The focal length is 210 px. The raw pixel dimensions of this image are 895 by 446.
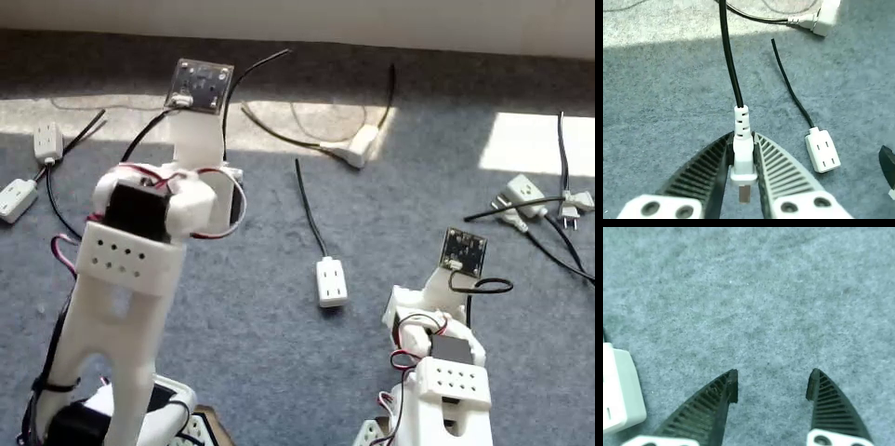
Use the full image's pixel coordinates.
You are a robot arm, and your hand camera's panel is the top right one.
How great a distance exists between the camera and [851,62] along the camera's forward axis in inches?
11.72

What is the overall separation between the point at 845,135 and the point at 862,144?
0.026 m

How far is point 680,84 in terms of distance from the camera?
281 mm

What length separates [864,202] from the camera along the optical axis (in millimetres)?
275

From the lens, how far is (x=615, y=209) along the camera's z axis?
255 millimetres

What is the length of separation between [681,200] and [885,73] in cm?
32.6

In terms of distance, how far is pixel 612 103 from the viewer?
274 mm

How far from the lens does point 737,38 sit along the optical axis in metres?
0.293

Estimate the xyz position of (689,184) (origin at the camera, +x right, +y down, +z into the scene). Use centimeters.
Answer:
(-2.5, 3.2, 8.7)

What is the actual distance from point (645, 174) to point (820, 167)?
222 millimetres

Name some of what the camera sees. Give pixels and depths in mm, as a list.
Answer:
- white two-prong plug [743,160]: 116 mm
- white outlet socket [823,152]: 262 mm

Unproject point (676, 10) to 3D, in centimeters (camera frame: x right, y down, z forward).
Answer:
(-10.4, -14.1, 29.4)

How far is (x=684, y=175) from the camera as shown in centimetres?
9.1

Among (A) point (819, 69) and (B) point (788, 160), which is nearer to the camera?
(B) point (788, 160)

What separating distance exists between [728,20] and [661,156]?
20.9cm

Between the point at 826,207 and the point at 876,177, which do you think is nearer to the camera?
the point at 826,207

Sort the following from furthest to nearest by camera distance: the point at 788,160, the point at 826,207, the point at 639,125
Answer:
the point at 639,125
the point at 788,160
the point at 826,207

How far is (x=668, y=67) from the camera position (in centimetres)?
28.3
